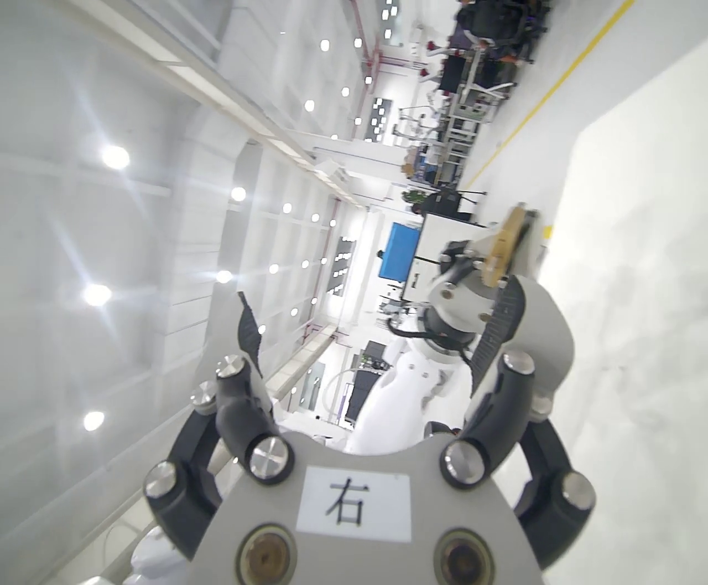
Prompt: Out of the point at (636, 130) and the point at (279, 175), which is closer in?
Response: the point at (636, 130)

Prompt: depth from camera for the point at (271, 65)
Use m.
Response: approx. 4.09 m

Prompt: Which one is deeper in the image, the point at (297, 386) or the point at (334, 164)?
Response: the point at (297, 386)

Prompt: How far off is the point at (271, 65) from the point at (178, 292)? Use m.
Response: approx. 3.87 m

Prompt: how far away is the point at (178, 292) from the camera in this shot
Use m.
Response: approx. 3.69 m

